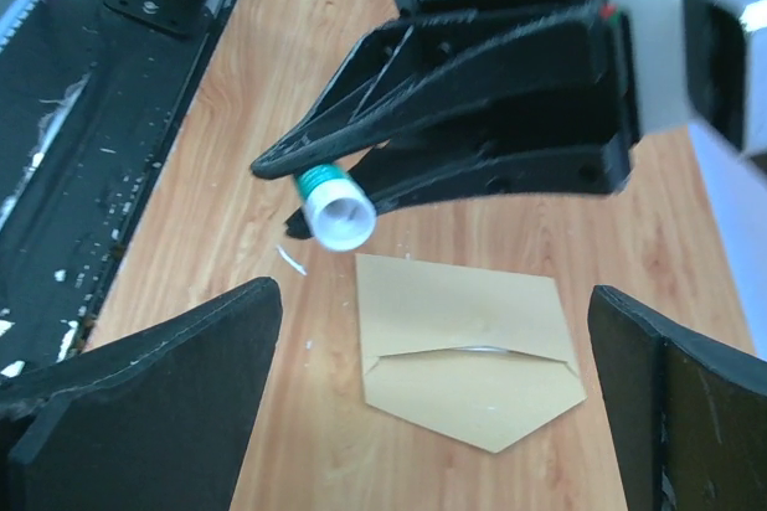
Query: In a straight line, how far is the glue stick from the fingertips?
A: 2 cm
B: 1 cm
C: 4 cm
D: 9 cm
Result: C
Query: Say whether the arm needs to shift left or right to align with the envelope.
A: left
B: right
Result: B
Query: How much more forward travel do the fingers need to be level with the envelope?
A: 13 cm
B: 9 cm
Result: A
